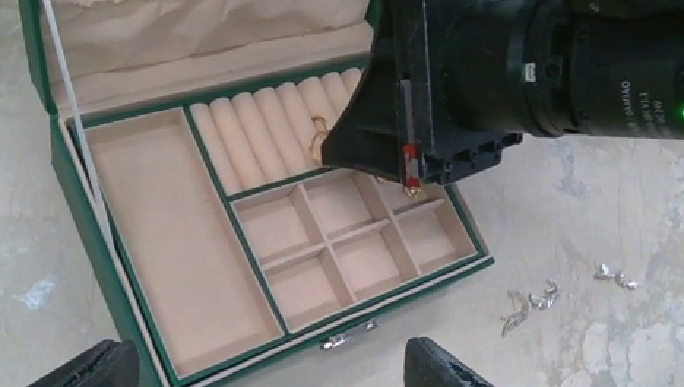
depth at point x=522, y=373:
46 centimetres
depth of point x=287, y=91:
41 centimetres
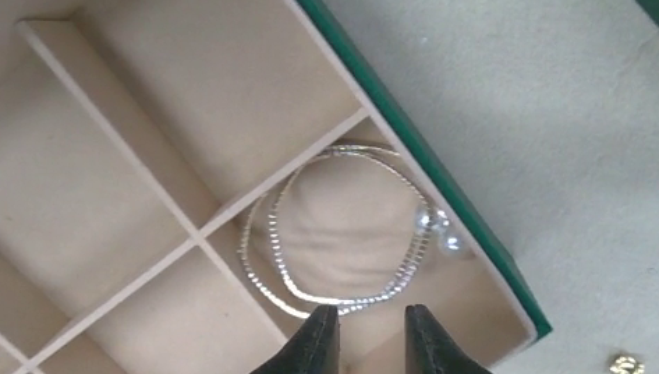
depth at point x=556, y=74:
21 centimetres
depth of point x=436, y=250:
22 centimetres
